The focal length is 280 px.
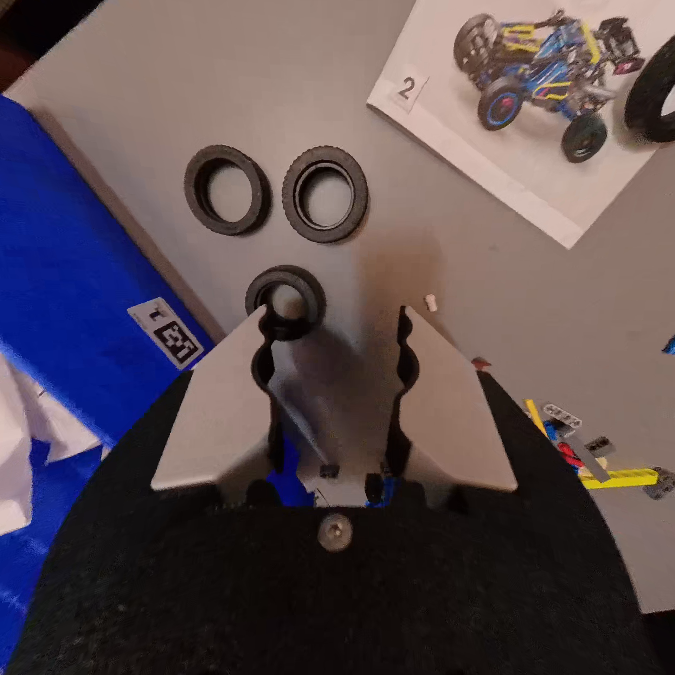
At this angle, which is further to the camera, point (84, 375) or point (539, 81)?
point (539, 81)

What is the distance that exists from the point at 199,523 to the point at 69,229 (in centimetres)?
15.5

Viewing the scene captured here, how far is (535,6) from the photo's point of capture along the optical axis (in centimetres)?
12.1

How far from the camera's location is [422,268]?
169 mm

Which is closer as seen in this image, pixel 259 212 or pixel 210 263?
pixel 259 212

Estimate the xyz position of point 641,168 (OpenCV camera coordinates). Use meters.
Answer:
(0.153, -0.085, 0.143)

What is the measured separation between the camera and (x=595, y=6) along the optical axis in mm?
121

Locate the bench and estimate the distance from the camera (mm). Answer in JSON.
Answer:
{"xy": [475, 292], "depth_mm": 172}

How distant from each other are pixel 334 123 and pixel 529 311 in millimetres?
154

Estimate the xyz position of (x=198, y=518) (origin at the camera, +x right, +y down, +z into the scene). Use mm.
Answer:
(-26, 34, 52)

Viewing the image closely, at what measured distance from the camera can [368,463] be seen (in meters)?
0.23

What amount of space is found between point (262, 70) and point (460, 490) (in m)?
0.19

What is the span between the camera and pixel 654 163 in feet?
0.47

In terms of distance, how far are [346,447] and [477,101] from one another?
22.6cm

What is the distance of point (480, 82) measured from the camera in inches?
5.20

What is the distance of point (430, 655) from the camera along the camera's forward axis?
3.8cm

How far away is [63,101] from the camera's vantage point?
147mm

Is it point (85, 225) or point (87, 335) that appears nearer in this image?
point (87, 335)

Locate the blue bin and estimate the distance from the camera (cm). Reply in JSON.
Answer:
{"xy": [73, 237], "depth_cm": 13.2}
